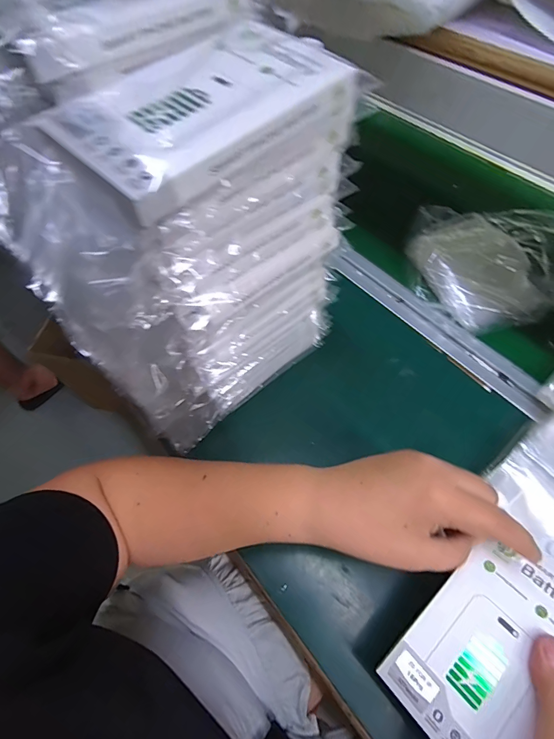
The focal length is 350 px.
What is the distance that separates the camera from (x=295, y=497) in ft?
0.765

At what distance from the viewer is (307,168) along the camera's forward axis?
205 millimetres

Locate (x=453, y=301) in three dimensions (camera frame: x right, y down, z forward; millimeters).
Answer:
(204, -79, 408)

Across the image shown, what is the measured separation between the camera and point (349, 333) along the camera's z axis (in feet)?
1.635

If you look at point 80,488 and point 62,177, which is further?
point 80,488

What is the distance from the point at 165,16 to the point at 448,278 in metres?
0.342

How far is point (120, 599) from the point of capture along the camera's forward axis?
1.317 feet

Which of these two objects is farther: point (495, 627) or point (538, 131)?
point (538, 131)

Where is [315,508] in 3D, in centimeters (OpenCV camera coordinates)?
(2.5, 8.9, 22.7)

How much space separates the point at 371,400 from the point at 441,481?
0.960 feet

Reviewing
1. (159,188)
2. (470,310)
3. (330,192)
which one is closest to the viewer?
(159,188)

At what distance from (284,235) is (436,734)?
313 millimetres

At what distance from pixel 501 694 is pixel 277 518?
16.3cm

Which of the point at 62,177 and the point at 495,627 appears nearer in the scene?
the point at 62,177

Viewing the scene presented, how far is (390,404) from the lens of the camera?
0.488m

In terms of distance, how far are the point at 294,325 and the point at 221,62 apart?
7.47 inches

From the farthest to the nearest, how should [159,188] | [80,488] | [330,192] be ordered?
[80,488] → [330,192] → [159,188]

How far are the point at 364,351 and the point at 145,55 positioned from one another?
0.394 m

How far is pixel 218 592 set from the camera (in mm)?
394

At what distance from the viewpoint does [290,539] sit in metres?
0.231

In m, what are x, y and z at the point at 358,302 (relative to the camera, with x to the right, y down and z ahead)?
(0.113, -0.093, 0.488)

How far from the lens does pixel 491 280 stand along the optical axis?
16.43 inches

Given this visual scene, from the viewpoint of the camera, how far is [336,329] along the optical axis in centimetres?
50.0
